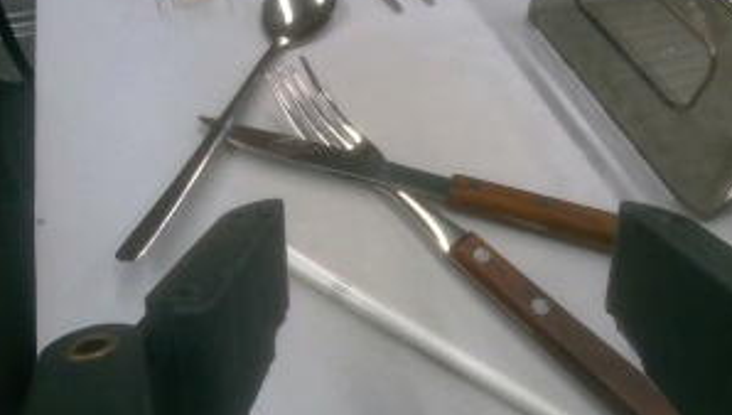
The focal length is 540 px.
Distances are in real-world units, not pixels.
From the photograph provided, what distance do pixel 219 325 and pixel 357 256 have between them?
129mm

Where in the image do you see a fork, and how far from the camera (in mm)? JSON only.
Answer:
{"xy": [470, 256], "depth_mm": 189}

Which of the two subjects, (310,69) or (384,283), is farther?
(310,69)

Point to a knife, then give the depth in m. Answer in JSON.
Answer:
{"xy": [421, 180], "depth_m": 0.211}

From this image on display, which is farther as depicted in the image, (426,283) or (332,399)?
(426,283)

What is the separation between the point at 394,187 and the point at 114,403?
0.161 m

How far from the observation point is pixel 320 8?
0.269 metres

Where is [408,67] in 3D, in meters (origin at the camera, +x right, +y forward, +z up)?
(0.021, 0.260, 0.069)

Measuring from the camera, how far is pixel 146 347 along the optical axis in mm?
67

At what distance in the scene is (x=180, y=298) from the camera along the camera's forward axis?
0.229ft

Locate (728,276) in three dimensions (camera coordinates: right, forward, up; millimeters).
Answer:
(49, 69, -9)

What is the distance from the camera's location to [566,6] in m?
0.254

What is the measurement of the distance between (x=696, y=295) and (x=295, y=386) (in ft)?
0.415

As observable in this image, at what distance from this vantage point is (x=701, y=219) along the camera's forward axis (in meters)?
0.214

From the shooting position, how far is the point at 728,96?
0.597 ft

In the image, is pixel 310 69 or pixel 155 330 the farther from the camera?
pixel 310 69

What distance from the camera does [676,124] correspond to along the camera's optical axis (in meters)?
0.208

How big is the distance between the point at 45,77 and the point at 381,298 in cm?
18.0

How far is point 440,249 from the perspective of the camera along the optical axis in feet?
0.653
